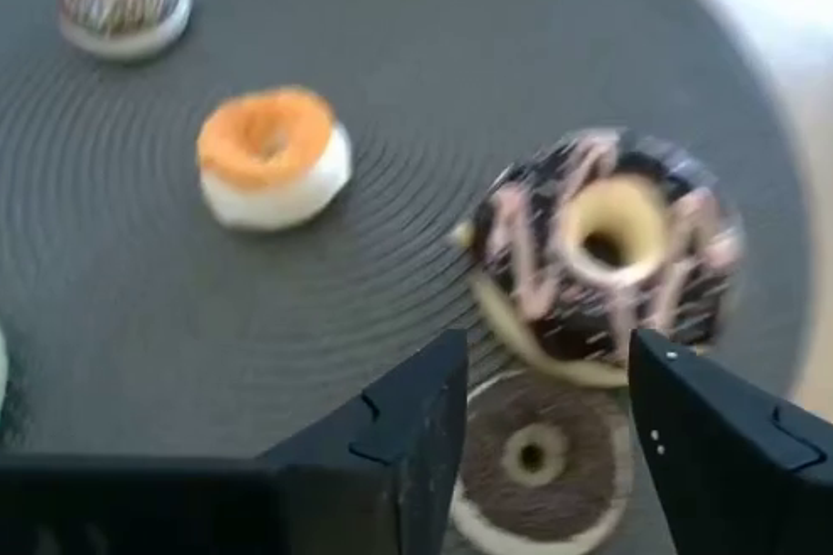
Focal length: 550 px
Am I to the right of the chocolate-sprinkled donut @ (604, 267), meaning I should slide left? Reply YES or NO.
NO
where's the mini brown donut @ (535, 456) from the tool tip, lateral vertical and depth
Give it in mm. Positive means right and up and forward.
[4, -50, 30]
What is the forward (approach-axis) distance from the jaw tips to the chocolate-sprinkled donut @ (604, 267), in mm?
50
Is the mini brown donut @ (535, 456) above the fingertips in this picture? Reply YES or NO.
NO
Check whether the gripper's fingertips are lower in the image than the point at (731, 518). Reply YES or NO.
NO
